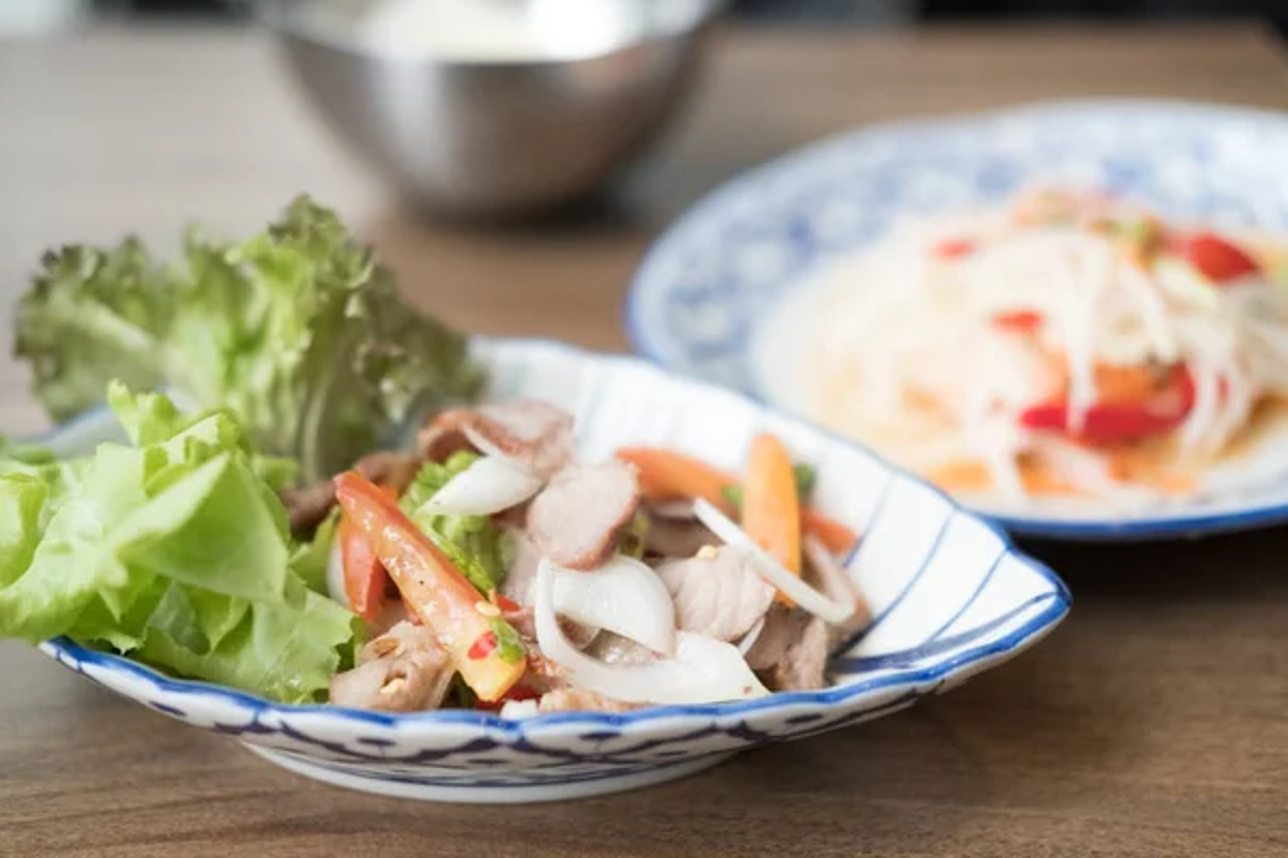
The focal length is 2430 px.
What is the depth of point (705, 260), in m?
0.823
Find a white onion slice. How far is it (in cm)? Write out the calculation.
Position in the image: (653, 676)
Opposite edges: (537, 631), (765, 693)
Size in the image = sqrt((765 - 537)^2 + (693 - 631)^2) = 236 px
Physical size: about 5.3 cm
Distance from the camera = focal length * physical size / size in the image = 2430 * 5.3 / 236 = 54.6 cm
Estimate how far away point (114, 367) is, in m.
0.654
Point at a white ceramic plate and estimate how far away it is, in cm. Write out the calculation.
Position in the image: (602, 753)
Opposite edges: (61, 659), (1040, 565)
Size in the image = sqrt((1040 - 61)^2 + (659 - 565)^2) = 984 px
Physical size: about 22.8 cm
Distance from the camera = focal length * physical size / size in the image = 2430 * 22.8 / 984 = 56.3 cm
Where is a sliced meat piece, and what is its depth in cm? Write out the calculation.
Position in the image: (505, 434)
Opposite edges: (421, 432), (572, 436)
Size in the image = sqrt((572 - 421)^2 + (436 - 432)^2) = 151 px
Physical size: about 3.8 cm
Distance from the camera = focal length * physical size / size in the image = 2430 * 3.8 / 151 = 61.2 cm
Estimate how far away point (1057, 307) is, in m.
0.737
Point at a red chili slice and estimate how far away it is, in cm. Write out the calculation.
Position in the image: (1119, 415)
Opposite edges: (1022, 425), (1192, 404)
Size in the image = sqrt((1192 - 1022)^2 + (425 - 404)^2) = 171 px
Physical size: about 5.0 cm
Distance from the camera = focal length * physical size / size in the image = 2430 * 5.0 / 171 = 71.1 cm
